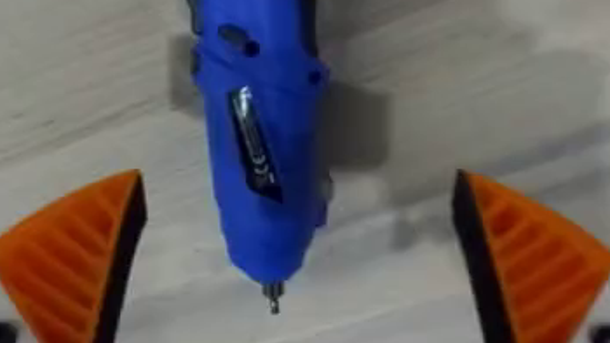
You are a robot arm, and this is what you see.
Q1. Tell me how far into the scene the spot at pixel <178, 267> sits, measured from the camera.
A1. 0.337 meters

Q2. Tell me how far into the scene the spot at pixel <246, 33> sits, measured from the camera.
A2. 0.260 meters

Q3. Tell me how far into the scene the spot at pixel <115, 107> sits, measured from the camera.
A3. 0.309 meters

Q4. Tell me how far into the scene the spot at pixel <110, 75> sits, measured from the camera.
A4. 0.304 meters

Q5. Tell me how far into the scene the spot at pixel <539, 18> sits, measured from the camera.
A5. 0.294 meters

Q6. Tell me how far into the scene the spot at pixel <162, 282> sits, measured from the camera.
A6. 0.340 meters

